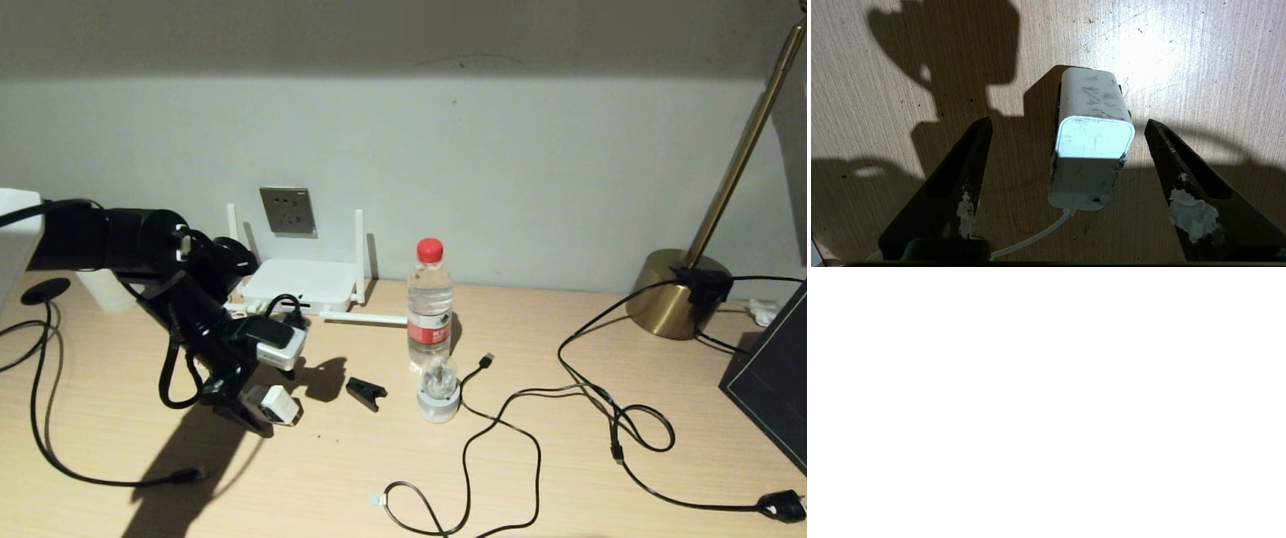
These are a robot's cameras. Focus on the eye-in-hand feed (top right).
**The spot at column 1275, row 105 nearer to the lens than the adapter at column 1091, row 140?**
No.

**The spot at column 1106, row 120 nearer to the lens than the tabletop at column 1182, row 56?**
Yes.

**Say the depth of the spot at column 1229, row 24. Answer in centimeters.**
12.7 centimeters.

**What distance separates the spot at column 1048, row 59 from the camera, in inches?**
5.3 inches.

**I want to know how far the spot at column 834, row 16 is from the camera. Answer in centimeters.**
12.7 centimeters.

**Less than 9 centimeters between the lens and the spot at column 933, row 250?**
Yes.

